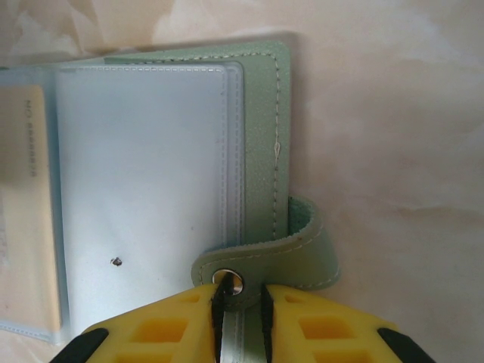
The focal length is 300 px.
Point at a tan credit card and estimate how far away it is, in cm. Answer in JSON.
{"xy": [29, 293], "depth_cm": 10.9}
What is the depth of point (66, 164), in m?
0.099
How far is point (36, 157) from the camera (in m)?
0.101
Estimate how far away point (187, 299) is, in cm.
7.8
